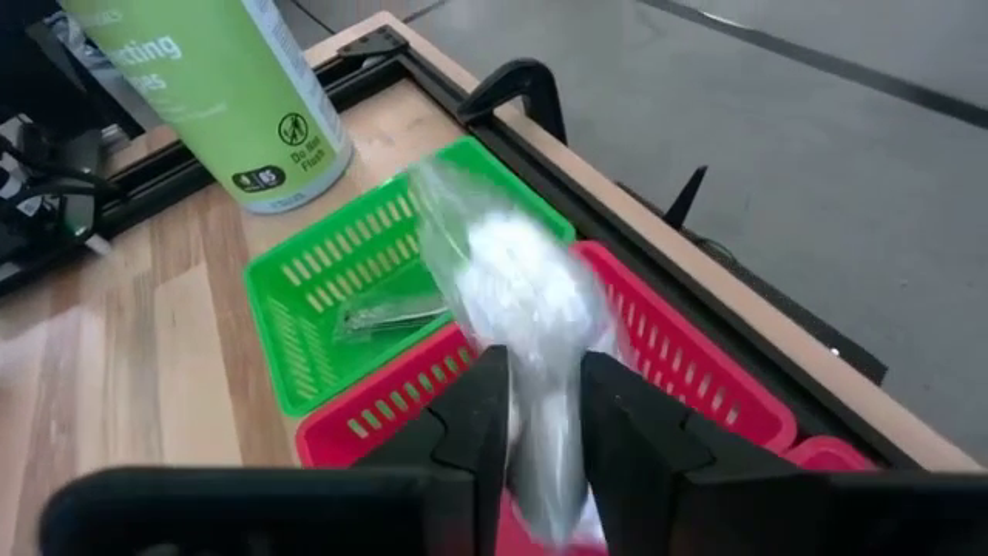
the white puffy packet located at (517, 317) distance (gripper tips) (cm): 1.1
